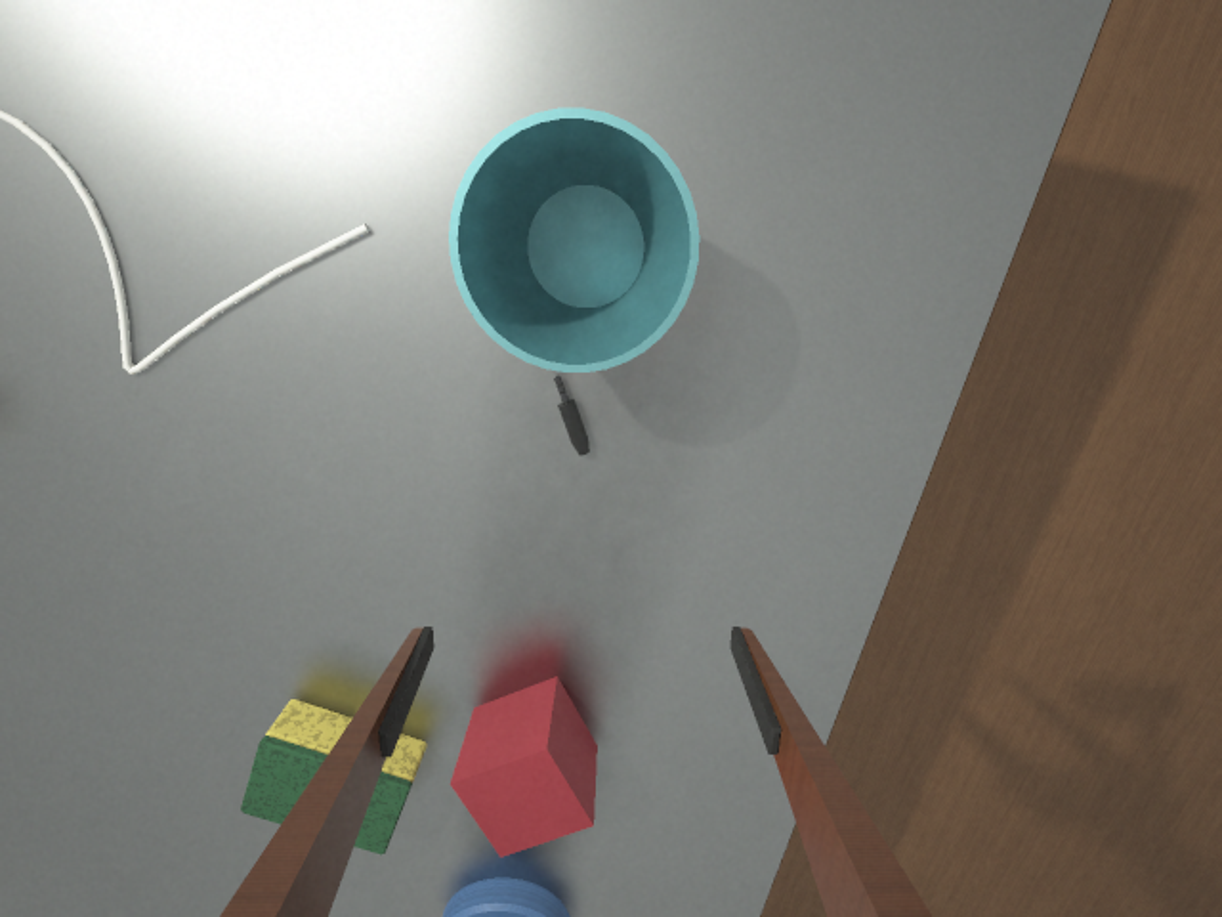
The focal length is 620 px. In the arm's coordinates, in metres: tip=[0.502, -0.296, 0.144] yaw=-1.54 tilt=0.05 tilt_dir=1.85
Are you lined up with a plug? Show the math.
Plug: pixel (571, 419)
Going straight down, the gripper lands at: (602, 431)
Gap right in the picture: about -0.015 m
Gap up in the picture: about 0.009 m
Picture right, in the arm's axes = (cos(yaw), sin(yaw)) = (cos(-1.54), sin(-1.54)) = (0.031, -1.000)
Picture up, in the arm's axes = (-sin(yaw), cos(yaw)) = (1.000, 0.031)
Move = gap right * picture right + gap up * picture up = -0.015 * (0.031, -1.000) + 0.009 * (1.000, 0.031) = (0.009, 0.015) m
Target = tip + move = (0.502, -0.296) + (0.009, 0.015) = (0.511, -0.281) m
Length of the move = sqrt(0.009^2 + 0.015^2) = 0.017 m
Lined up (within 0.02 m)? 0.017 < 0.02, so yes
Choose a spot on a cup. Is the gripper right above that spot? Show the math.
Cup: pixel (573, 239)
Going straight down, the gripper lands at: (602, 431)
Gap right in the picture: about -0.015 m
Gap up in the picture: about 0.093 m
Picture right, in the arm's axes = (cos(yaw), sin(yaw)) = (cos(-1.54), sin(-1.54)) = (0.031, -1.000)
Picture up, in the arm's axes = (-sin(yaw), cos(yaw)) = (1.000, 0.031)
Move = gap right * picture right + gap up * picture up = -0.015 * (0.031, -1.000) + 0.093 * (1.000, 0.031) = (0.093, 0.018) m
Target = tip + move = (0.502, -0.296) + (0.093, 0.018) = (0.595, -0.278) m
Length of the move = sqrt(0.093^2 + 0.018^2) = 0.095 m
Lined up (within 0.02 m)? 0.095 >= 0.02, so no
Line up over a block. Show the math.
Block: pixel (527, 768)
Going straight down, the gripper lands at: (602, 431)
Gap right in the picture: about -0.033 m
Gap up in the picture: about -0.163 m
Picture right, in the arm's axes = (cos(yaw), sin(yaw)) = (cos(-1.54), sin(-1.54)) = (0.031, -1.000)
Picture up, in the arm's axes = (-sin(yaw), cos(yaw)) = (1.000, 0.031)
Move = gap right * picture right + gap up * picture up = -0.033 * (0.031, -1.000) + (-0.163) * (1.000, 0.031) = (-0.164, 0.028) m
Target = tip + move = (0.502, -0.296) + (-0.164, 0.028) = (0.338, -0.268) m
Length of the move = sqrt((-0.164)^2 + 0.028^2) = 0.166 m
Lined up before the move (within 0.02 m)? 0.166 >= 0.02, so no
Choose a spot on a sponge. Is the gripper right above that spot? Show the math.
Sponge: pixel (304, 755)
Going straight down, the gripper lands at: (602, 431)
Gap right in the picture: about -0.160 m
Gap up in the picture: about -0.178 m
Picture right, in the arm's axes = (cos(yaw), sin(yaw)) = (cos(-1.54), sin(-1.54)) = (0.031, -1.000)
Picture up, in the arm's axes = (-sin(yaw), cos(yaw)) = (1.000, 0.031)
Move = gap right * picture right + gap up * picture up = -0.160 * (0.031, -1.000) + (-0.178) * (1.000, 0.031) = (-0.183, 0.154) m
Target = tip + move = (0.502, -0.296) + (-0.183, 0.154) = (0.319, -0.142) m
Length of the move = sqrt((-0.183)^2 + 0.154^2) = 0.239 m
Lined up (within 0.02 m)? 0.239 >= 0.02, so no
